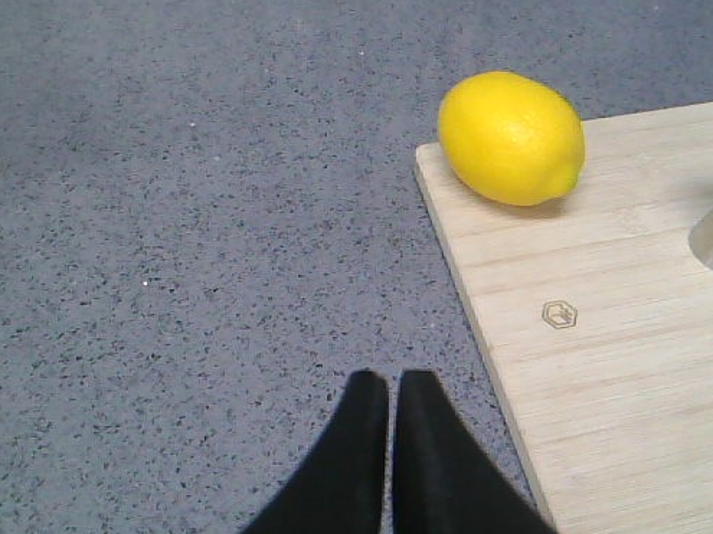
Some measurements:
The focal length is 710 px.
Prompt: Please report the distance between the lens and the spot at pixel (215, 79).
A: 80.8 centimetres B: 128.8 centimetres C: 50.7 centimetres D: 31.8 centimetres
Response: C

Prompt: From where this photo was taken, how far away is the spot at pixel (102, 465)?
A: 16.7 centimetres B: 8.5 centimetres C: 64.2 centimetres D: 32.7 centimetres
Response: D

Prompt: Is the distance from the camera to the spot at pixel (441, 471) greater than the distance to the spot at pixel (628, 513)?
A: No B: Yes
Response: A

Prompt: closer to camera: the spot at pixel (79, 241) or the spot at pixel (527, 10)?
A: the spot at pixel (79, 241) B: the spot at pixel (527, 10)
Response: A

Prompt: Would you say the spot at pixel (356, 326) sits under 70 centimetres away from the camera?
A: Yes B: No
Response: A

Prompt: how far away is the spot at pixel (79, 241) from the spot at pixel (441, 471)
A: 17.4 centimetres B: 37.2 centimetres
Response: B

